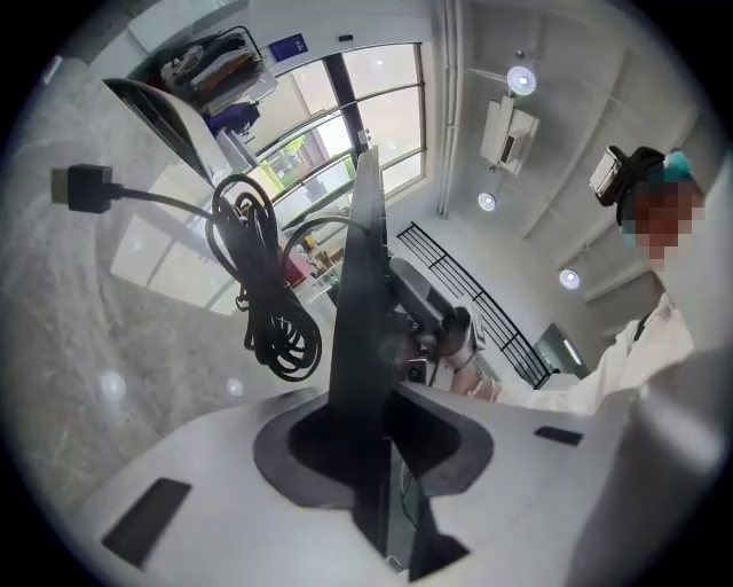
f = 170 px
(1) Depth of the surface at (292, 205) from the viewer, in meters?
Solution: Its depth is about 3.17 metres.
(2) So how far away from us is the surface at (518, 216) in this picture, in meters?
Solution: About 4.00 metres.
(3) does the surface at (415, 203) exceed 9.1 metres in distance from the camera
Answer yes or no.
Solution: No
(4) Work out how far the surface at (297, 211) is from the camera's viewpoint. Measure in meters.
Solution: Close to 3.33 metres.
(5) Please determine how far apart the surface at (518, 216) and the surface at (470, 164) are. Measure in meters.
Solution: Around 2.13 metres.
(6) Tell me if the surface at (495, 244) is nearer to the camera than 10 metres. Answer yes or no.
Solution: Yes
